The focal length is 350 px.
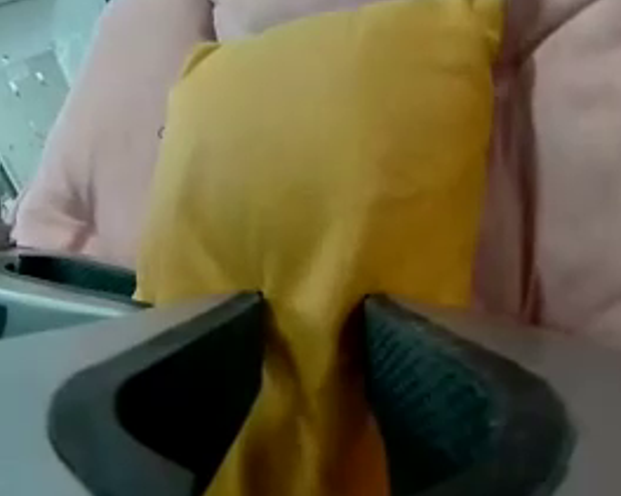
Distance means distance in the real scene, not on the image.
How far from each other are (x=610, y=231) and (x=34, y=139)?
4220 mm

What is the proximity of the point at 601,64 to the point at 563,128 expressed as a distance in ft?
0.112

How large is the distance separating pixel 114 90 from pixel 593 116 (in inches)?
13.82

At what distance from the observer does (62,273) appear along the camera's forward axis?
7.01 inches

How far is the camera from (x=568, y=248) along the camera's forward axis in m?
0.138

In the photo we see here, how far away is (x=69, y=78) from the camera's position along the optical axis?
3217mm

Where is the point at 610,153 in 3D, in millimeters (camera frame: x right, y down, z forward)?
(126, -30, 120)

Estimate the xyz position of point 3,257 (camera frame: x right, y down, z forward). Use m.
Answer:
(-0.156, 0.016, 0.157)

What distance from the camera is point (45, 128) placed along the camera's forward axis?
3072 millimetres

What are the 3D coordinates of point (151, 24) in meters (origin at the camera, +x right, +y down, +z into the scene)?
(-0.159, -0.205, 0.279)

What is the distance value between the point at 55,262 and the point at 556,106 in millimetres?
266

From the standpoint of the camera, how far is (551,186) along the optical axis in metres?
0.140

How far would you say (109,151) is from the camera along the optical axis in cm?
27.2

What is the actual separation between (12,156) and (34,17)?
1.849 m

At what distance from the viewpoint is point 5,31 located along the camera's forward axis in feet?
9.298

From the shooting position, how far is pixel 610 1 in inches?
4.07

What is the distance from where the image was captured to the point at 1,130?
2.759 metres
